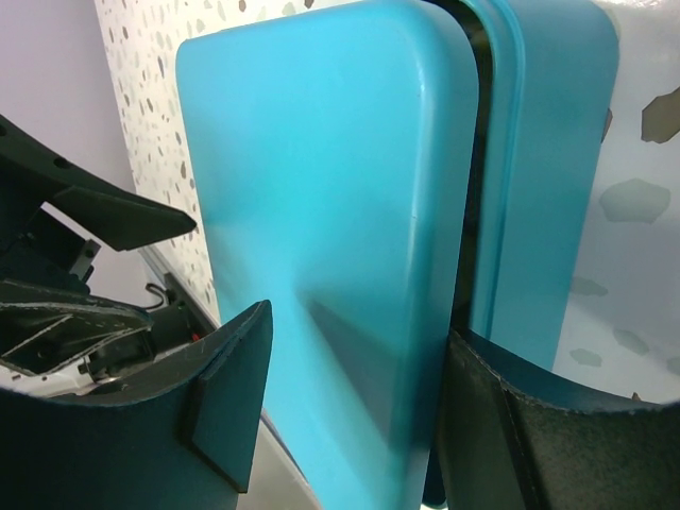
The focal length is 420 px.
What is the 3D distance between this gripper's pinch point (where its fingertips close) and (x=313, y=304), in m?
0.012

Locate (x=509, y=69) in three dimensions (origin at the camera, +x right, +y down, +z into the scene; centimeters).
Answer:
(3.8, -4.6, 9.9)

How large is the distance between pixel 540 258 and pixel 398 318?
5.3 centimetres

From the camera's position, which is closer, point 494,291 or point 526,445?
point 526,445

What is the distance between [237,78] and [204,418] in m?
0.132

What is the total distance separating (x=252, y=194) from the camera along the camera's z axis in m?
0.177

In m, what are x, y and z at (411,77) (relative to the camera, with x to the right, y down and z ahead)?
(0.014, -0.040, 0.091)

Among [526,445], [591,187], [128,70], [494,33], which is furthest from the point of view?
[128,70]

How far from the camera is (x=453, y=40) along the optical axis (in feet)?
0.292

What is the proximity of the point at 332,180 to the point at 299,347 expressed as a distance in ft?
0.260

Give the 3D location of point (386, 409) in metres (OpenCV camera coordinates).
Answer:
(0.011, 0.042, 0.117)

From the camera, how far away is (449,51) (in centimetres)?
8.8

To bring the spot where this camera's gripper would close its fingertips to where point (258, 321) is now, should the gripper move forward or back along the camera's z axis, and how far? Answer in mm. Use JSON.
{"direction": "back", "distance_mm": 24}

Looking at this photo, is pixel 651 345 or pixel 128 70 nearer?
pixel 651 345

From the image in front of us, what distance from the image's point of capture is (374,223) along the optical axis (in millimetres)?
113

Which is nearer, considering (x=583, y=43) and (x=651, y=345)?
(x=583, y=43)

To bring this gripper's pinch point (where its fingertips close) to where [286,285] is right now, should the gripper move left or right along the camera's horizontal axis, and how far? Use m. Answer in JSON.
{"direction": "left", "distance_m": 0.024}

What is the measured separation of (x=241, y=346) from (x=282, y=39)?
0.095 m

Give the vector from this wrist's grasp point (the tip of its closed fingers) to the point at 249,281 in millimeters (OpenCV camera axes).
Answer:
(-47, -8, 54)

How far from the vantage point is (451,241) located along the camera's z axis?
10.4 centimetres

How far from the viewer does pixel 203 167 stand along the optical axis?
8.86 inches

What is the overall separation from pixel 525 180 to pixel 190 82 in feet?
0.564

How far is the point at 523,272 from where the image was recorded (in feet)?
0.410

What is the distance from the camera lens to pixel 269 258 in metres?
0.175

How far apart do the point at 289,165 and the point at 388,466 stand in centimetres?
10.1

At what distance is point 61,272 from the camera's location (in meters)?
0.247

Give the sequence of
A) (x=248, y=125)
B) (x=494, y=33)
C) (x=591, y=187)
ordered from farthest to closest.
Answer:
(x=248, y=125), (x=591, y=187), (x=494, y=33)
